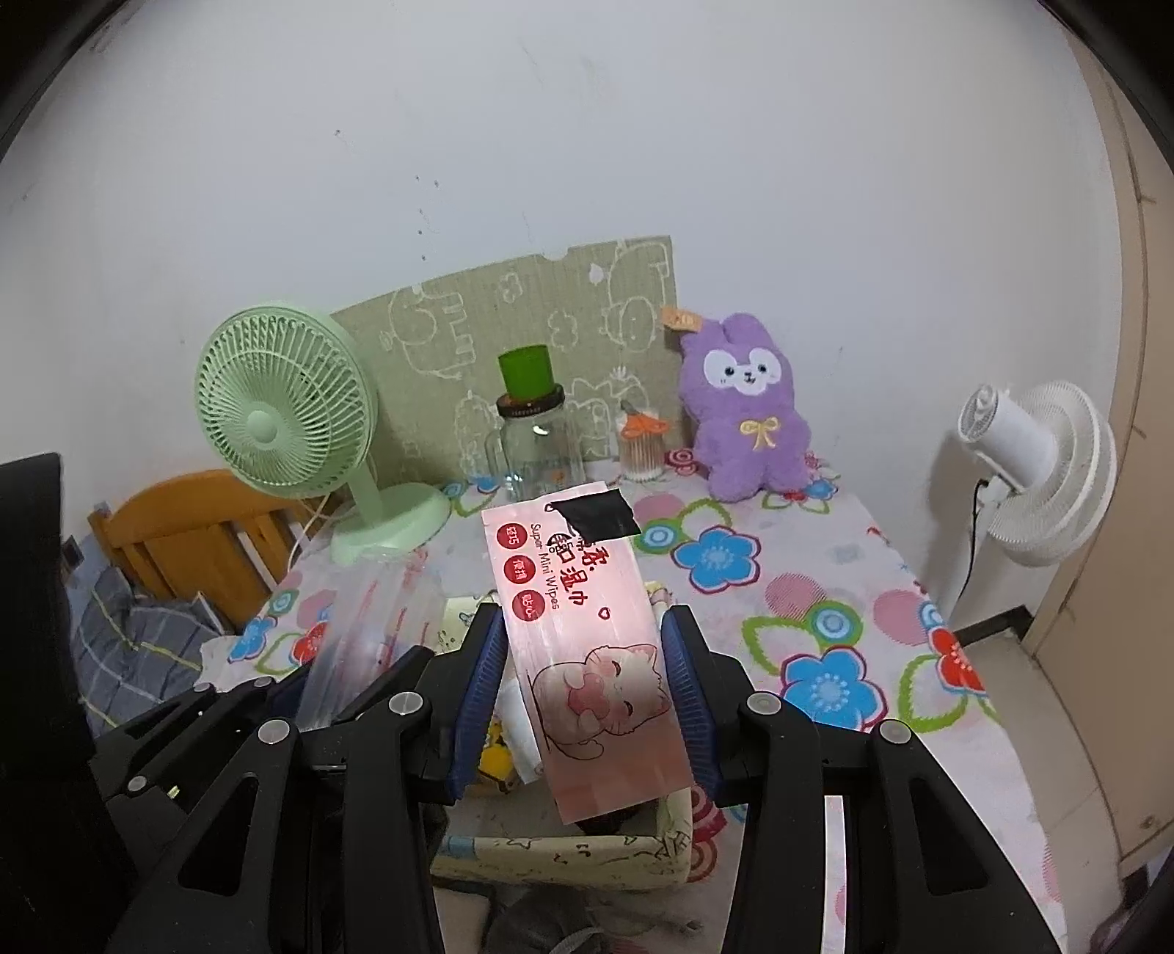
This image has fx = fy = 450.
Which would hide a larger part of the camera image when carried close to the lens, the green lid or the purple plush?
the purple plush

From the camera's view, the space between the green lid and the green desk fan lies on which side of the green desk fan, left or right?
right

If the photo were rotated 180 degrees, which side of the purple plush would the green lid be on, right or left?
right

Suppose the green desk fan is centered in the frame; which way should the camera turn to center the purple plush instead, right or left?
right

Which would take fewer copies to span the length of a table: the purple plush or the green lid?
the purple plush

